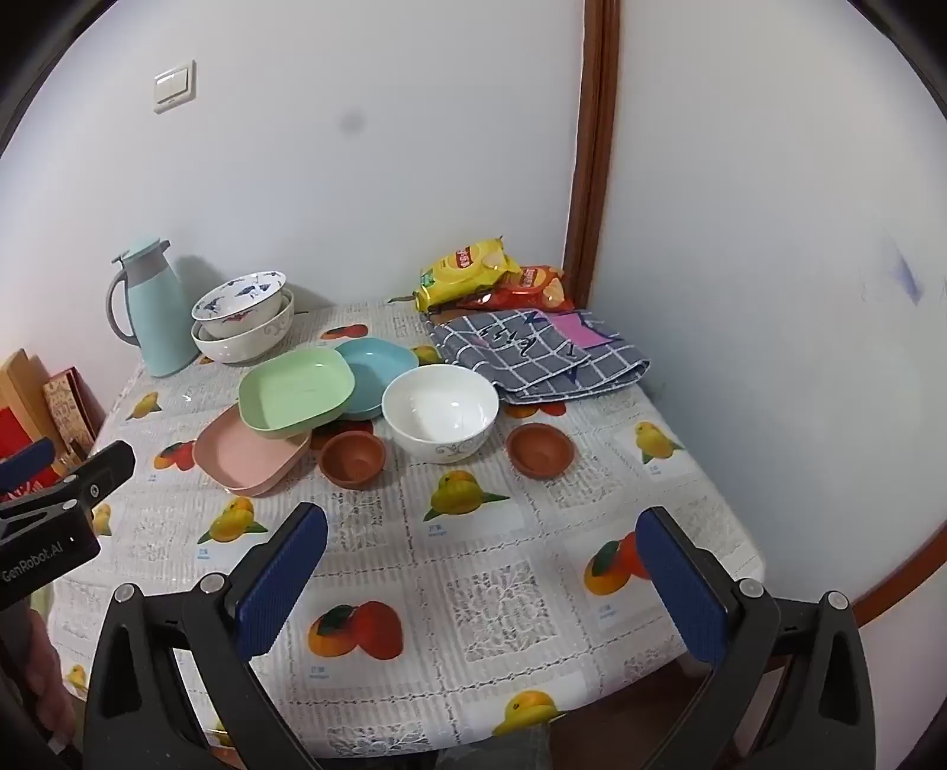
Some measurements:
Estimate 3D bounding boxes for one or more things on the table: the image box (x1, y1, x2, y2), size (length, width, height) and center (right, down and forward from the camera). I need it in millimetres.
- small brown clay bowl: [318, 431, 385, 489]; [67, 66, 24]; [-127, 82, 360] mm
- small brown clay bowl: [505, 422, 575, 479]; [68, 62, 20]; [71, 73, 382] mm
- white bowl: [382, 364, 499, 464]; [122, 122, 54]; [-36, 37, 395] mm

